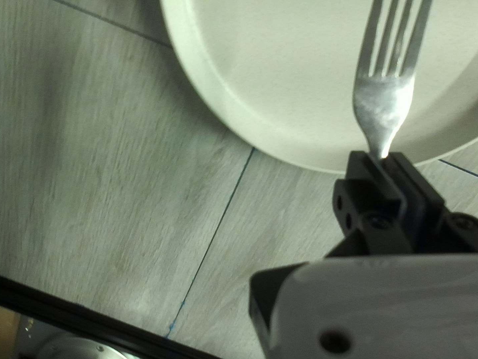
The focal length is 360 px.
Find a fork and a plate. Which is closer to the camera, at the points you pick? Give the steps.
Fork: at (384, 75), depth ≈ 14.3 cm
Plate: at (267, 53), depth ≈ 24.6 cm
Compare the depths: 14.3 < 24.6
Closer to the camera: fork
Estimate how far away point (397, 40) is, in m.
0.14
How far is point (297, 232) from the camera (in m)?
0.31
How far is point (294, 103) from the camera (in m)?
0.26
